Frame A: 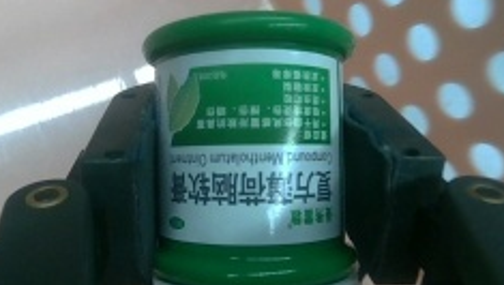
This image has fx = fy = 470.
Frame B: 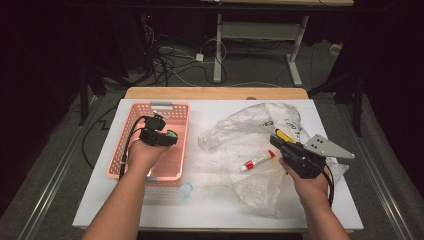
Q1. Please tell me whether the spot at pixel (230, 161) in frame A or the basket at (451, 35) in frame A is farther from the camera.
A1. The more distant is the basket at (451, 35) in frame A.

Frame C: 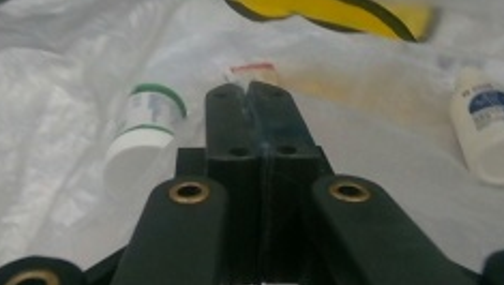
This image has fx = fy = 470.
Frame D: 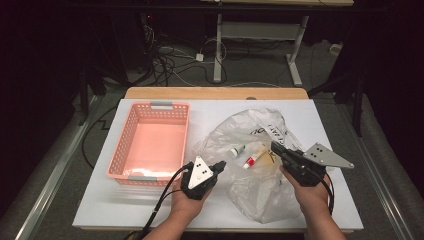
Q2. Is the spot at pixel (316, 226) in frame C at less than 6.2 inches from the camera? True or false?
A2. True.

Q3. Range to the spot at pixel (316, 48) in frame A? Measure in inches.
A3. Roughly 3.4 inches from the viewpoint.

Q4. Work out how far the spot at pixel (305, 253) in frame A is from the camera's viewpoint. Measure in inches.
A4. Estimated at 3.3 inches.

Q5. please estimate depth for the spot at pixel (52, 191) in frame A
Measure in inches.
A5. Approximately 3.0 inches.

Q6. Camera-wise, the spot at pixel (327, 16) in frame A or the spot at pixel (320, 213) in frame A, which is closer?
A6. the spot at pixel (320, 213) in frame A

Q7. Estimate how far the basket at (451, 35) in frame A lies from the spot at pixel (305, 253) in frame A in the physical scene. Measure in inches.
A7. That's roughly 2.2 inches.

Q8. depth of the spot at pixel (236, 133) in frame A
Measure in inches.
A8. It's about 3.2 inches away.

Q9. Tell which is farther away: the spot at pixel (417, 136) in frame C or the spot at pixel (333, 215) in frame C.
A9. the spot at pixel (417, 136) in frame C

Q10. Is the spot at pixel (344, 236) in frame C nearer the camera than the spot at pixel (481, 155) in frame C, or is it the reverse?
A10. Pretty sure it's the spot at pixel (344, 236) in frame C.

